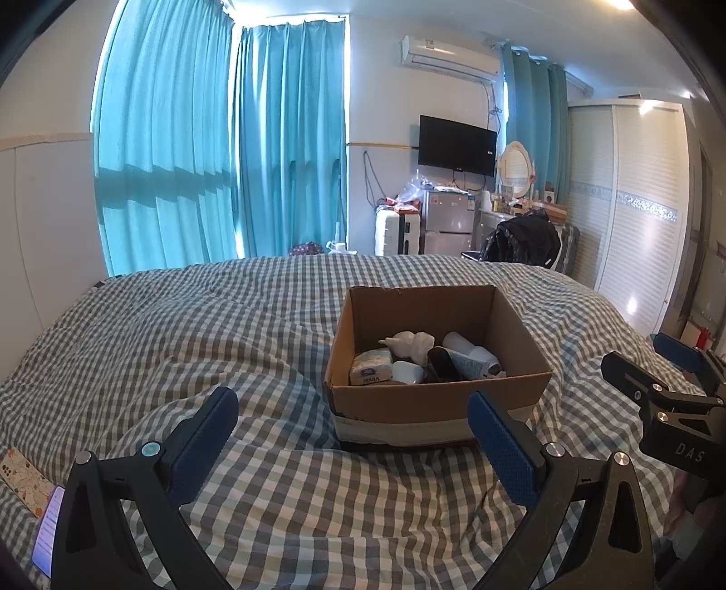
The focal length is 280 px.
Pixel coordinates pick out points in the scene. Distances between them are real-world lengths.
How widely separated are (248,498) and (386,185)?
230.1 cm

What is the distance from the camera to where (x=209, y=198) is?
1.517 metres

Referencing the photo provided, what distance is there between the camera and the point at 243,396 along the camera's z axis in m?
0.276

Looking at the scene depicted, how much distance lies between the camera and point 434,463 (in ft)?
0.855

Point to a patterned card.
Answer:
[20,471]

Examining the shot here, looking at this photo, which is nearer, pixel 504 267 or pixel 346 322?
pixel 346 322

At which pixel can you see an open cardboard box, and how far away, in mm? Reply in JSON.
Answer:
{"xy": [435, 399], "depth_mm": 225}

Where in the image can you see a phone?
(48,531)

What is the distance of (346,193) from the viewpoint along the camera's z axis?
2.142 metres

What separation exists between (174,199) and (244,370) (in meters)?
1.240

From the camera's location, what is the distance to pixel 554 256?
117.4 centimetres

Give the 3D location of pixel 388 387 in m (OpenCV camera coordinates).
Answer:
(0.030, 0.063, 0.223)

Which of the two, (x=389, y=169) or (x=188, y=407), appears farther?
(x=389, y=169)

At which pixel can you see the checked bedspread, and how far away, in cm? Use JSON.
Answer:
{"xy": [226, 345], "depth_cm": 35.6}

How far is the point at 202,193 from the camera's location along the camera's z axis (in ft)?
4.575

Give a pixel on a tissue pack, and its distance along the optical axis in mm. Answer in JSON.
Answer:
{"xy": [370, 366], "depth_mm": 327}

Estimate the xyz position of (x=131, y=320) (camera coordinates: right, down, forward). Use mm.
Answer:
(-452, 19, 444)

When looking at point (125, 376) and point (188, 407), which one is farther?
point (125, 376)

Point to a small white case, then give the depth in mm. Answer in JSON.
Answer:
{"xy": [407, 371], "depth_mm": 350}

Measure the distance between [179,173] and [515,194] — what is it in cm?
254.8

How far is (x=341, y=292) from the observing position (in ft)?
1.861

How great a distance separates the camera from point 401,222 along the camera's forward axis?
6.037ft

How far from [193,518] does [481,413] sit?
185 millimetres
